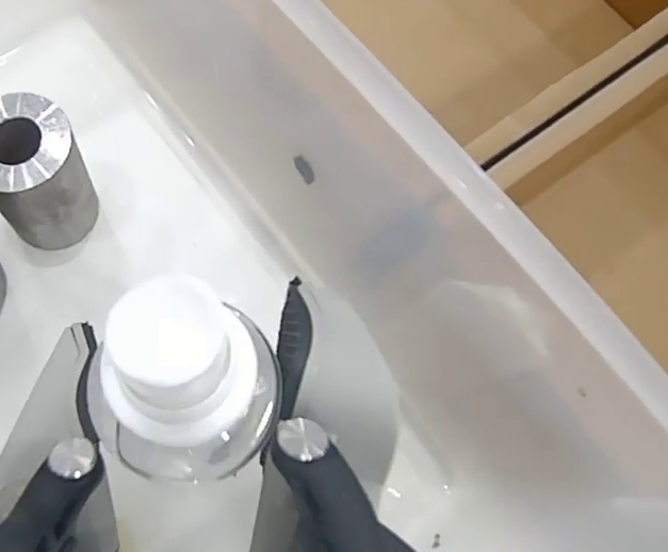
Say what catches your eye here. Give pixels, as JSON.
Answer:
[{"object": "clear plastic bin", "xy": [501, 199]}]

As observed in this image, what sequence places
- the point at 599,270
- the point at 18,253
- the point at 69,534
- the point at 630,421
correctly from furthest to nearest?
the point at 599,270 > the point at 18,253 > the point at 630,421 > the point at 69,534

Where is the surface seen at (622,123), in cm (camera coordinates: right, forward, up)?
(11.1, 23.1, 5.9)

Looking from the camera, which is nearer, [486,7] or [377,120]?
[377,120]

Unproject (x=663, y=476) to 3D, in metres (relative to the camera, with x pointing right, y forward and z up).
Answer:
(0.073, 0.125, -0.045)

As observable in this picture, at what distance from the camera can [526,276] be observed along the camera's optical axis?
0.124 metres

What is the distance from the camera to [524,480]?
169 millimetres

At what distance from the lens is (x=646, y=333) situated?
0.237m

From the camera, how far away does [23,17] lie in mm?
213

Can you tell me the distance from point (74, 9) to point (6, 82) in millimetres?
48

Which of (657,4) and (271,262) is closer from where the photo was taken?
(271,262)

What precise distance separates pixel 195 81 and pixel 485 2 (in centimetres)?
16.2

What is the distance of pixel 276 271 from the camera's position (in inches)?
8.33

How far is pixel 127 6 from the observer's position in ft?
0.661

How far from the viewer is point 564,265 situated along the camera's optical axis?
123 mm

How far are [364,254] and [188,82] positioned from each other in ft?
0.327

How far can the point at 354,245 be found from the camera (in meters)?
0.172

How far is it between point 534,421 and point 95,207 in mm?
171
